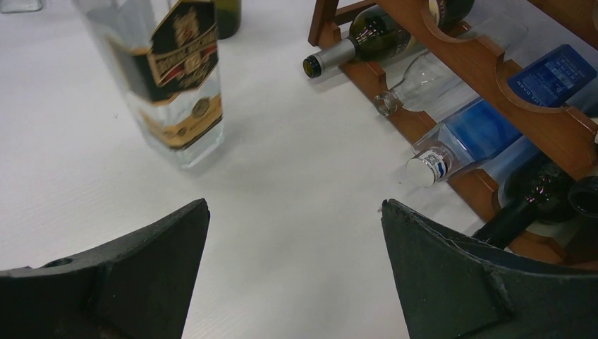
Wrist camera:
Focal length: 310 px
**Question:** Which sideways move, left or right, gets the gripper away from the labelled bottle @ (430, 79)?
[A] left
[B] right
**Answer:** [A] left

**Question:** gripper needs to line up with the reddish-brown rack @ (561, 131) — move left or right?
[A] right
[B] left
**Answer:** [A] right

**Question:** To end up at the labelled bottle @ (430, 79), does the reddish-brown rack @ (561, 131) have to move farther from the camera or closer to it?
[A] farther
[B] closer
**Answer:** [A] farther

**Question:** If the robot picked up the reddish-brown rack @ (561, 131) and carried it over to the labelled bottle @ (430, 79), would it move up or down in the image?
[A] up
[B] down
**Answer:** [A] up

